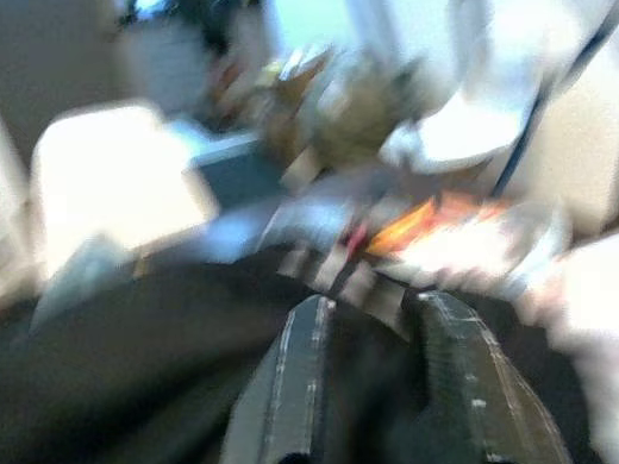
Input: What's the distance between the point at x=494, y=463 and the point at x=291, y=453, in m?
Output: 0.027 m
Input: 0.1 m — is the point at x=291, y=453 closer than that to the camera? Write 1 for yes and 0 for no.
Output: 1
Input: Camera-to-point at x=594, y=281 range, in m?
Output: 0.311 m
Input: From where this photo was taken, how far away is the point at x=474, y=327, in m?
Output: 0.086 m
